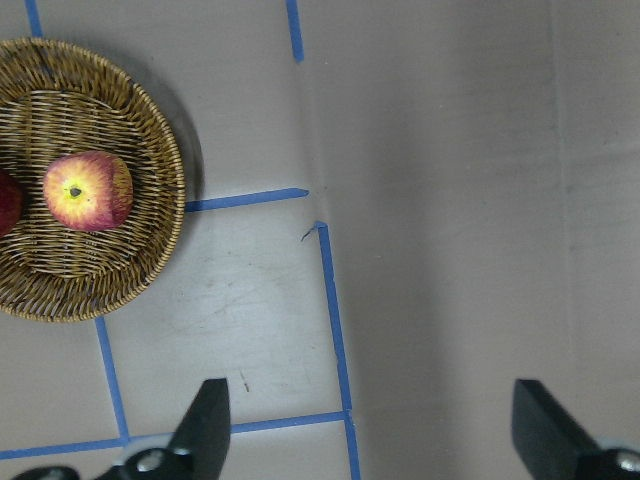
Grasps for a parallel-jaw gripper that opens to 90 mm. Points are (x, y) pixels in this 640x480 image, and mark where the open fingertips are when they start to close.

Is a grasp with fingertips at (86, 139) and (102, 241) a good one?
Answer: Yes

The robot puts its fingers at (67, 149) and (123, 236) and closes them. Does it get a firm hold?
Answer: Yes

